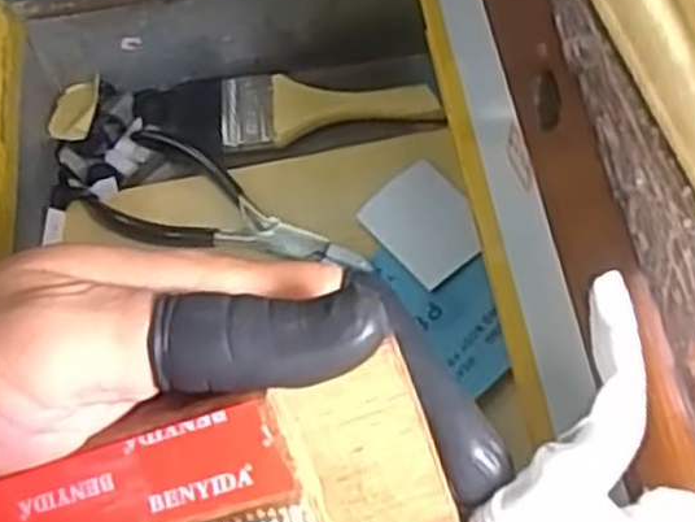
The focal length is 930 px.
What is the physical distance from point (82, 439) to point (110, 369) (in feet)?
0.06

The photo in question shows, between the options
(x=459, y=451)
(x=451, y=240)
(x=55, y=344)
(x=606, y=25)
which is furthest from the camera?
(x=451, y=240)

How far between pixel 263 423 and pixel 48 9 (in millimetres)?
349

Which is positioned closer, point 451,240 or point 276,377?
point 276,377

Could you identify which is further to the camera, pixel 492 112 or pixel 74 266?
pixel 492 112

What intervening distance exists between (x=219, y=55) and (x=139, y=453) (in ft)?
1.15

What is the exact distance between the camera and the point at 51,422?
0.19 m

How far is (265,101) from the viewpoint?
51.5cm

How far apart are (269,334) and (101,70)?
0.36 metres

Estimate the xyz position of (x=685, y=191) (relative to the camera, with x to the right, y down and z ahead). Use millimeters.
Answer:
(74, -16, 220)

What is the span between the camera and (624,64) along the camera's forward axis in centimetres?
23.3

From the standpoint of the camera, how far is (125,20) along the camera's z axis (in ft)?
1.56

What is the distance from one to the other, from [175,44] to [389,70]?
12.5cm

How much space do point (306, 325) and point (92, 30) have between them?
1.121 ft

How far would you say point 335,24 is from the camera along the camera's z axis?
0.51 meters

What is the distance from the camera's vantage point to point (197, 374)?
7.53 inches

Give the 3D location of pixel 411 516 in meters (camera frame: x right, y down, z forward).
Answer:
(0.013, 0.055, 0.207)

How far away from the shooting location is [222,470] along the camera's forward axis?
0.637 feet

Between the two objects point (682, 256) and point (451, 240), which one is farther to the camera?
point (451, 240)

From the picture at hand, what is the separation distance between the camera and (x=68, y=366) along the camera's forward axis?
18.4 cm

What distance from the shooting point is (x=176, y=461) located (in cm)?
19.5

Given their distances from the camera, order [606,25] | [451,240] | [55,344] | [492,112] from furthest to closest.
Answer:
[492,112]
[451,240]
[606,25]
[55,344]

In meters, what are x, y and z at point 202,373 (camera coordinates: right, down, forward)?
(-0.030, 0.023, 0.191)
